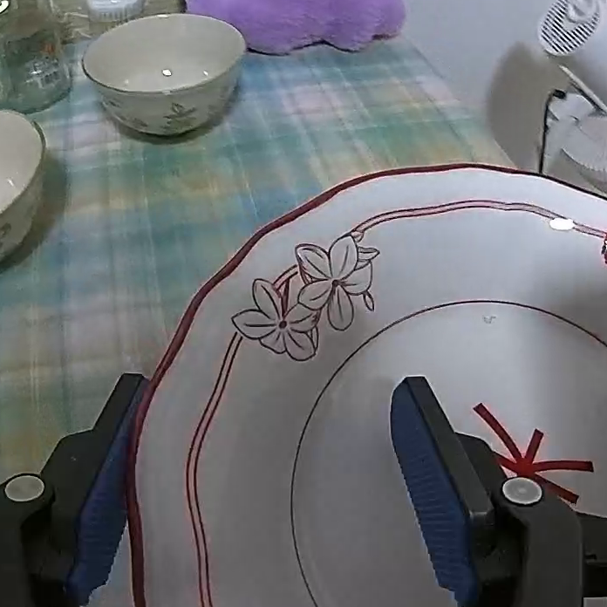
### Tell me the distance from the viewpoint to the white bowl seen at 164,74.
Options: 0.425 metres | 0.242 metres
0.425 metres

